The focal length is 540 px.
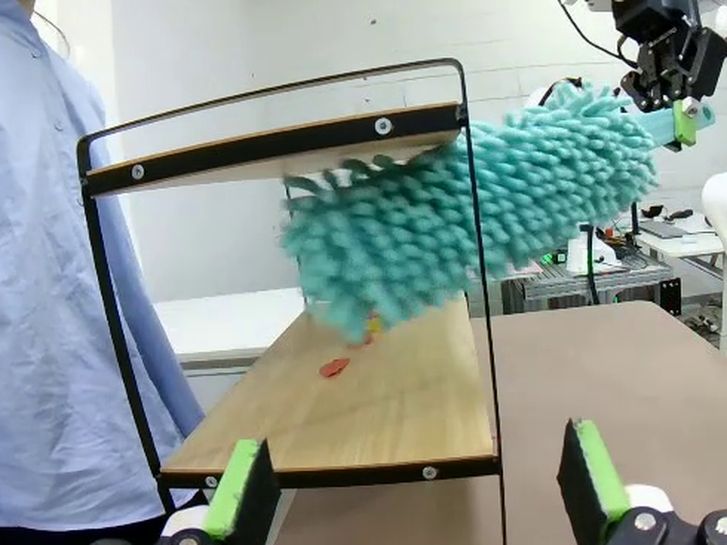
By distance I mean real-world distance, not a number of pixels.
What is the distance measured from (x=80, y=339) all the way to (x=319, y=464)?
303 mm

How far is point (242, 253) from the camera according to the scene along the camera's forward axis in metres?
2.967

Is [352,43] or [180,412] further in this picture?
[352,43]

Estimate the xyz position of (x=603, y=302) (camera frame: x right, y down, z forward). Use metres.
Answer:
(0.900, 0.109, 1.883)

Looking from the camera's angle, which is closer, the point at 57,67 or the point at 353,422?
the point at 353,422

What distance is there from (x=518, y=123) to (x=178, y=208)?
2184mm

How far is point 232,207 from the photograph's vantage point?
114.20 inches

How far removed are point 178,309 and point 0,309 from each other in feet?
4.125

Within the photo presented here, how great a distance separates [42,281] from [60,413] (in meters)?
0.119

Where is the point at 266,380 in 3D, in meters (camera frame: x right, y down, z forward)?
(-0.080, 0.089, 0.432)

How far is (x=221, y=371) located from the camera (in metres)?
1.177

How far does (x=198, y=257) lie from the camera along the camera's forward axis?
7.997 feet

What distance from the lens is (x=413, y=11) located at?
3340 mm

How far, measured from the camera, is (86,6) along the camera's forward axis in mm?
1632

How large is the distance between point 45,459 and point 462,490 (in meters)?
0.398

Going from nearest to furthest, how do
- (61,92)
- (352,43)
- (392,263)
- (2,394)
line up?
(392,263) < (2,394) < (61,92) < (352,43)

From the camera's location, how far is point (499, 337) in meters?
0.928

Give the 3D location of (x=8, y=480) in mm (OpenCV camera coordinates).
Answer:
(-309, 178, 369)

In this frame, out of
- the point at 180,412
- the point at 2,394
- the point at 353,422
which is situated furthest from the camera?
the point at 180,412

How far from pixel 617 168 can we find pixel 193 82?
8.515 feet

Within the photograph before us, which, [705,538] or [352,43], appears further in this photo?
[352,43]

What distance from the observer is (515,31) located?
3.289 meters

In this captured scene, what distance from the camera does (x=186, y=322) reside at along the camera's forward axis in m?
1.415
